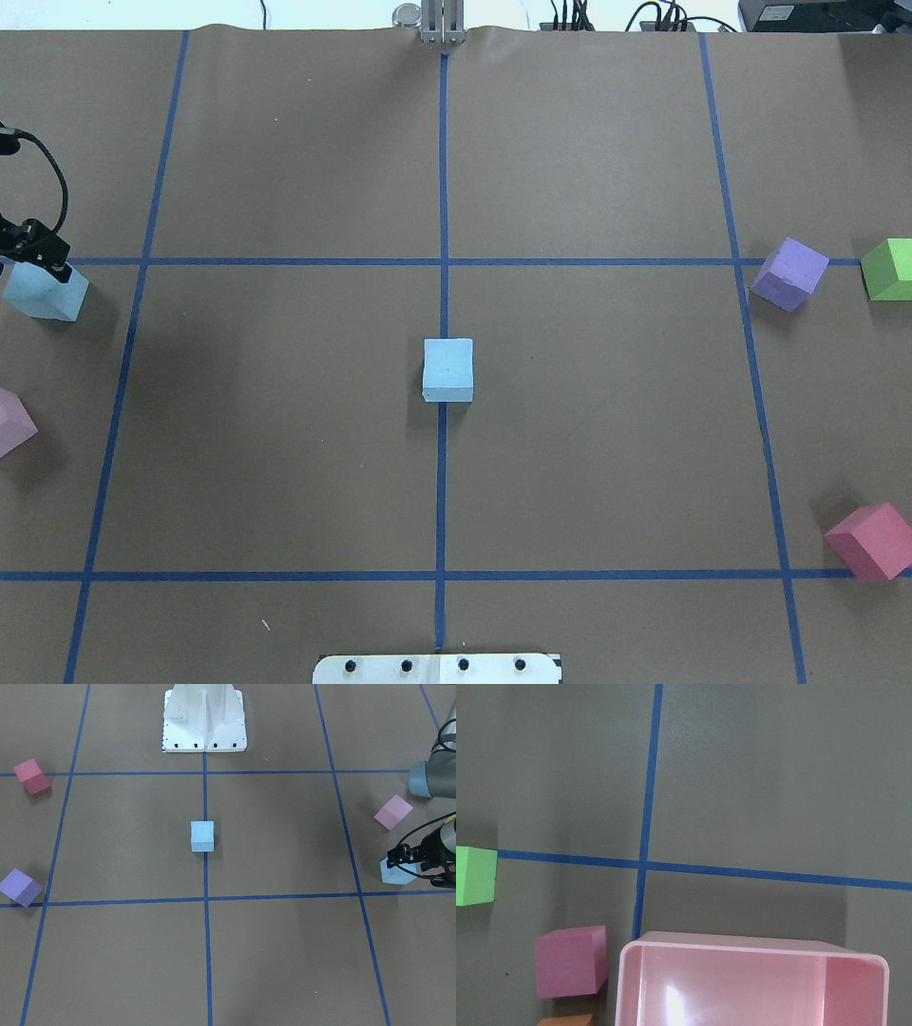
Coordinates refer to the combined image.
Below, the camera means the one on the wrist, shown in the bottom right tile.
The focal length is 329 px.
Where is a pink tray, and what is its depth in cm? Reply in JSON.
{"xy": [755, 969], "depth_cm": 40.3}
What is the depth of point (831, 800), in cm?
41.7
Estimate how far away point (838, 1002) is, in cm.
37.5
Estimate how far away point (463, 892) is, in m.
0.34
